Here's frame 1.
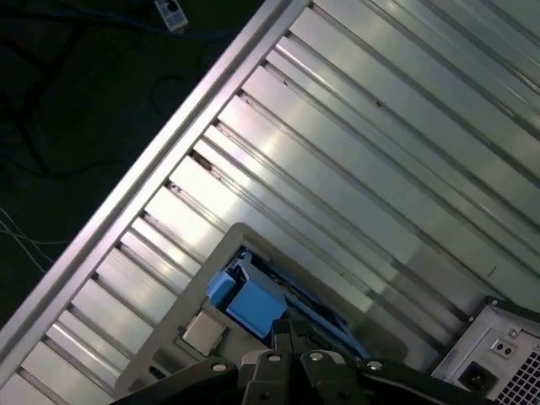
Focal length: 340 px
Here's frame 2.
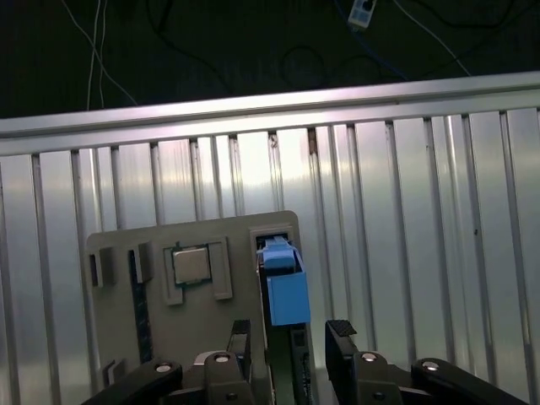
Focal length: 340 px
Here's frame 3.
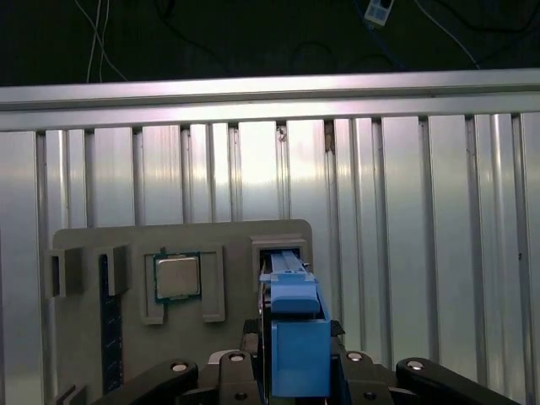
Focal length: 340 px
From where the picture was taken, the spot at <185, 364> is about eleven centimetres away.
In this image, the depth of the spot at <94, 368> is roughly twenty-six centimetres.
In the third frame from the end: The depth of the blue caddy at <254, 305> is eighteen centimetres.
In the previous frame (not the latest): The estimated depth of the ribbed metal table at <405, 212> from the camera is thirty-four centimetres.
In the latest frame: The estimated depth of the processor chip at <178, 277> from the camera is twenty-six centimetres.
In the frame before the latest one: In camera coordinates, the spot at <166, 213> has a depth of thirty-four centimetres.
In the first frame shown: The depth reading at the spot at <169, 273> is thirty-four centimetres.
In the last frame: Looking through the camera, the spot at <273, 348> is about twelve centimetres away.
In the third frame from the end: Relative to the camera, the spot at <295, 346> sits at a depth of fourteen centimetres.
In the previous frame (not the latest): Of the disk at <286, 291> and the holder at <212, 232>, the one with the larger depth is the holder.
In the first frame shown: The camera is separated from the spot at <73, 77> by one hundred seventeen centimetres.
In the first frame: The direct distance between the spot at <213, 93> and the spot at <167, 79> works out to ninety-four centimetres.
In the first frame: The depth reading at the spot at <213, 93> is thirty-five centimetres.
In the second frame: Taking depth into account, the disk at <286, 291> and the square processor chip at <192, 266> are sixteen centimetres apart.
